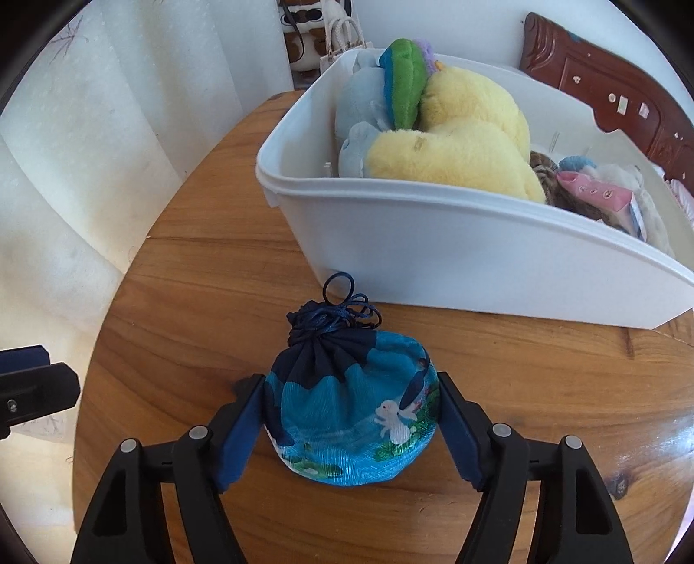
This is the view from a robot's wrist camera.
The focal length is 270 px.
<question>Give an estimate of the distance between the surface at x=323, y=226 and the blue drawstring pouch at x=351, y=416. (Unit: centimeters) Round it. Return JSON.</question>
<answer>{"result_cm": 7}</answer>
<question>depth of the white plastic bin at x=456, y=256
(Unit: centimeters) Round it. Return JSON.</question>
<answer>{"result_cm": 9}</answer>
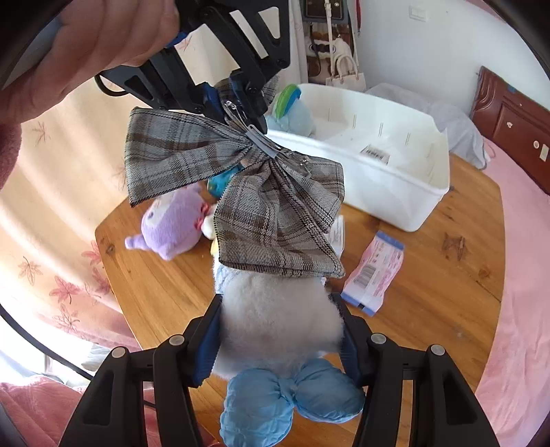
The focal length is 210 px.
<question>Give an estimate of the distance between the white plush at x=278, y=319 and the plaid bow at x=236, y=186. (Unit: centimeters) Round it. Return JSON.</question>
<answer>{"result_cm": 7}</answer>
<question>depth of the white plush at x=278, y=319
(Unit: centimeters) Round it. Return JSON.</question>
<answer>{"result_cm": 9}</answer>
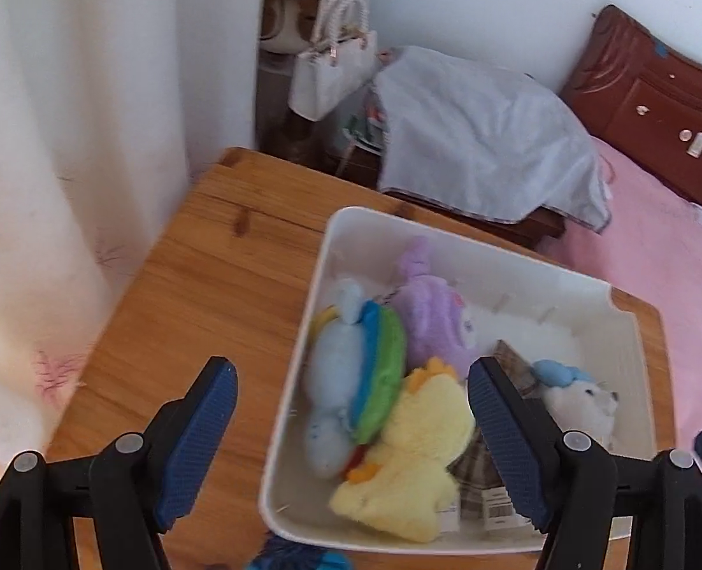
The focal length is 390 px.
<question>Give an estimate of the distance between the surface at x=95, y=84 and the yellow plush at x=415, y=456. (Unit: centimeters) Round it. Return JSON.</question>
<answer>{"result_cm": 35}</answer>
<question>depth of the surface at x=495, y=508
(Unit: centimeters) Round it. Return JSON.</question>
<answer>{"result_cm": 25}</answer>
